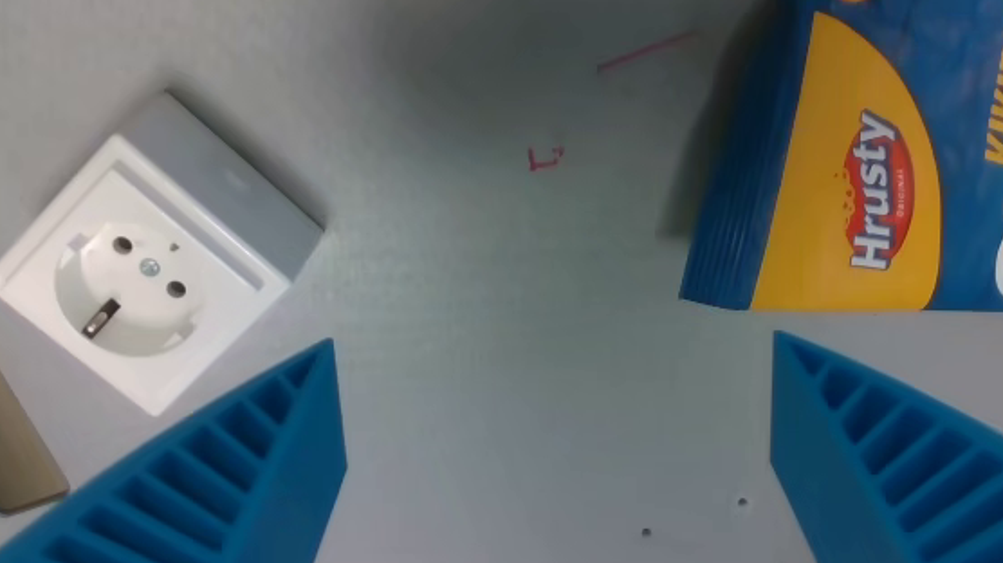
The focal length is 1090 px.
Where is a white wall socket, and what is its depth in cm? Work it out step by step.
Location: (168, 244)
Endpoints: (73, 353), (242, 161)
Span in pixels = sqrt((242 - 73)^2 + (353 - 161)^2) = 256 px
True span ≈ 7.4 cm
Depth = focal length * true span / span in pixels = 1090 * 7.4 / 256 = 31.5 cm
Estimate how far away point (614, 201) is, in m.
0.35
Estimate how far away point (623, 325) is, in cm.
36.6
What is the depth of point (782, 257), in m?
0.32
